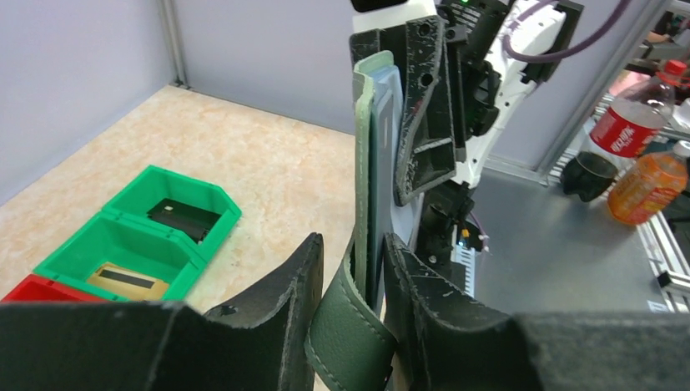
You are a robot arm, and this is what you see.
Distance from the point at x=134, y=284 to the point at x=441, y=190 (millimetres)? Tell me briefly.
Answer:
Close to 524 millimetres.
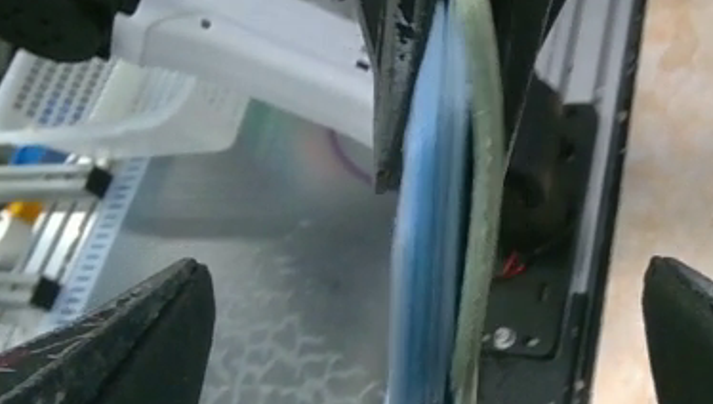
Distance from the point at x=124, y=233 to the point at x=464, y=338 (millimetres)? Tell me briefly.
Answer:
Close to 736 millimetres.
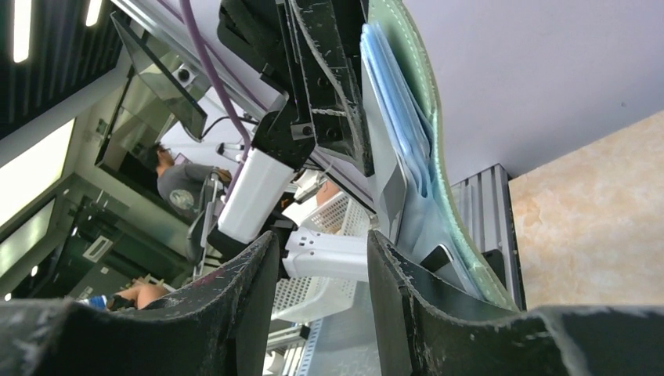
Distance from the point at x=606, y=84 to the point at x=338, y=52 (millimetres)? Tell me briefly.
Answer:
Close to 576 millimetres.
